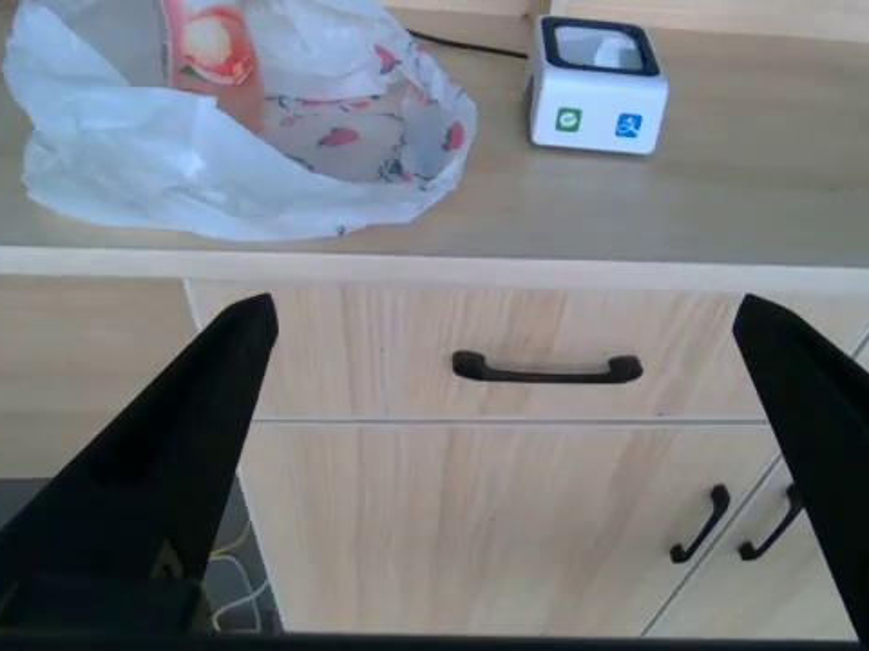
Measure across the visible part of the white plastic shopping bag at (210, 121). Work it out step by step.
Physical span ≈ 25.9 cm
Edges: (29, 121), (477, 121)
Apparent span = 477 − 29 = 448 px
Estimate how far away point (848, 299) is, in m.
0.400
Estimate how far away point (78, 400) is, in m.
1.089
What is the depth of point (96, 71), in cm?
30.0
